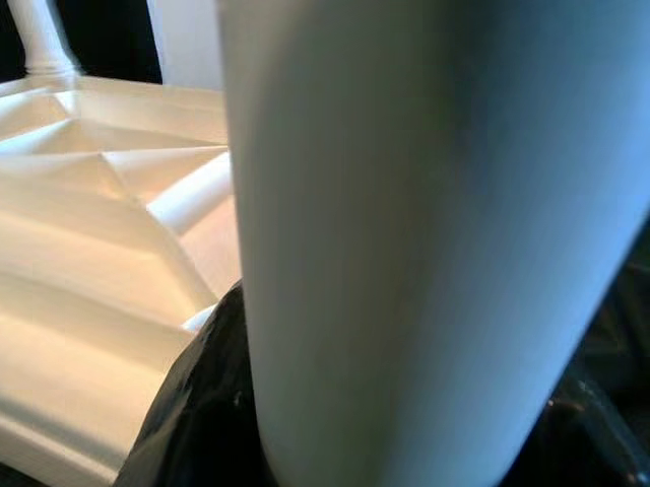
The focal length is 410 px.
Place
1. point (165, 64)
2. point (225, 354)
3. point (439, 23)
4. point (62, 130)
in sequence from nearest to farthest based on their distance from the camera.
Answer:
point (439, 23)
point (225, 354)
point (62, 130)
point (165, 64)

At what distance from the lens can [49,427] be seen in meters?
0.120

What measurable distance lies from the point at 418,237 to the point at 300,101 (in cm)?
2.0

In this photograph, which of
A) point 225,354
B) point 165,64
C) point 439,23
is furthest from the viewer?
point 165,64

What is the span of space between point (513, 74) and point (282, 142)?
0.081ft

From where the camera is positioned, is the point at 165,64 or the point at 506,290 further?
the point at 165,64

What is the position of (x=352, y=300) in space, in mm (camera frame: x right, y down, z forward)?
(4, 8, 52)

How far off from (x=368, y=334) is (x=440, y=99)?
2.9 cm

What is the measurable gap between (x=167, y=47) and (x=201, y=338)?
22.62 inches

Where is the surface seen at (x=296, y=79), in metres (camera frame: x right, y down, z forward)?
(-0.003, -0.016, 0.042)

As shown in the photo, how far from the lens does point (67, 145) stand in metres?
0.298

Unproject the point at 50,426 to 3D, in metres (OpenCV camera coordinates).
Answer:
(-0.079, 0.055, 0.120)

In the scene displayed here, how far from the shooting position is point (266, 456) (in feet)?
0.201

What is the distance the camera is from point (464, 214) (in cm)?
4.5

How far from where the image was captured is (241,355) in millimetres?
64

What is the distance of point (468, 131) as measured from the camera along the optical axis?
1.64 inches

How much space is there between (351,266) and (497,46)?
0.090ft

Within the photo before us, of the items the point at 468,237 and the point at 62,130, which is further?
the point at 62,130

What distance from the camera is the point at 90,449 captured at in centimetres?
11.5

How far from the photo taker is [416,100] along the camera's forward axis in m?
0.041

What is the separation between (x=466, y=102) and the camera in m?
0.041

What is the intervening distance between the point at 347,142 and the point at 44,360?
14.5 centimetres
